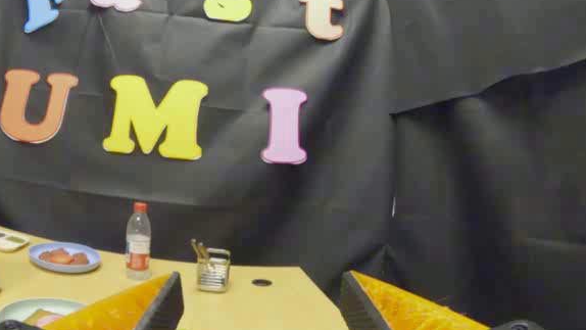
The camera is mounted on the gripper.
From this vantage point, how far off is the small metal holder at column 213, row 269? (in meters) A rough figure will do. Approximately 0.77 m.
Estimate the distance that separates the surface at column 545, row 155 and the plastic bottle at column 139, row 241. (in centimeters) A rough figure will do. Approximately 99 cm.
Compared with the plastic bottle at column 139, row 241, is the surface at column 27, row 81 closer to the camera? No.
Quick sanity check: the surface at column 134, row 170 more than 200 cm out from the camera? No.
